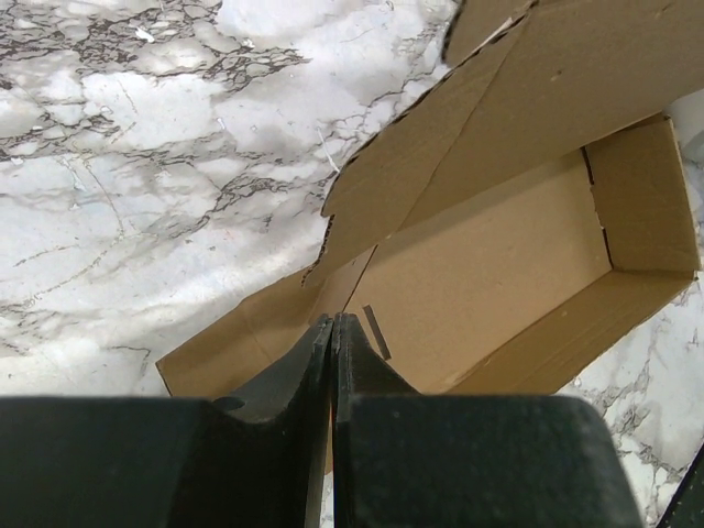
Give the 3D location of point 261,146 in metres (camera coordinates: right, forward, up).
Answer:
(-0.051, 0.230, 0.066)

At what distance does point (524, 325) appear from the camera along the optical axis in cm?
25.4

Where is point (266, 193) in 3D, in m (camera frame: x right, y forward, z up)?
(-0.046, 0.224, 0.040)

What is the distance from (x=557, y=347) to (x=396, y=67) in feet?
0.696

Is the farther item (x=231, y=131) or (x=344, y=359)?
(x=231, y=131)

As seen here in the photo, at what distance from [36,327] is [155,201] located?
0.069 meters

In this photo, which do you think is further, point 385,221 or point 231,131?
point 231,131

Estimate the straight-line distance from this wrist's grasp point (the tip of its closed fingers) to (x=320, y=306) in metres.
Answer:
0.053

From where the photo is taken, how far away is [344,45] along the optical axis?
28.3 cm

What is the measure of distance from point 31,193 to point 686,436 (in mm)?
460

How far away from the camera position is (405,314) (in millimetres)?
220

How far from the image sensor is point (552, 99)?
0.369ft

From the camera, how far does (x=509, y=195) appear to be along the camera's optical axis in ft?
0.805

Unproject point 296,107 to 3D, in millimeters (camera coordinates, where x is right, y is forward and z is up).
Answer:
(-35, 249, 94)

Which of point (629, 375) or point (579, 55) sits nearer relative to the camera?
point (579, 55)

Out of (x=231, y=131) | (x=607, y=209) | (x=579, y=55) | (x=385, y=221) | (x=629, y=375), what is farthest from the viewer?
(x=629, y=375)

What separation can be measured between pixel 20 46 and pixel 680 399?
19.27 inches

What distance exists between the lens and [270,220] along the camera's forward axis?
220 mm

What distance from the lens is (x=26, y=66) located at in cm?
18.6

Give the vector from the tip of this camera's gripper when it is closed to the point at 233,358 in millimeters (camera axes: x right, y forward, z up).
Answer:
(-45, 35, -19)

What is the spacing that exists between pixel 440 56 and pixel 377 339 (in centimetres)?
23.6

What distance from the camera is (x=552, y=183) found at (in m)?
0.259

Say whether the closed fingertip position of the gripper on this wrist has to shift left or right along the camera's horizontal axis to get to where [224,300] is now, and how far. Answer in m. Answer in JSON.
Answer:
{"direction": "left", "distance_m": 0.053}

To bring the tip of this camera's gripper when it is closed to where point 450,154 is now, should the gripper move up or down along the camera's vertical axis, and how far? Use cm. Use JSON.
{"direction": "up", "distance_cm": 4.8}

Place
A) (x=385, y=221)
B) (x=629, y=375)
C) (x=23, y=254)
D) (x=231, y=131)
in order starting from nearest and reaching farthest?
1. (x=385, y=221)
2. (x=23, y=254)
3. (x=231, y=131)
4. (x=629, y=375)

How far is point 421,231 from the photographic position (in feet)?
0.728

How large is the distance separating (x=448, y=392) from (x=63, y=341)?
0.585ft
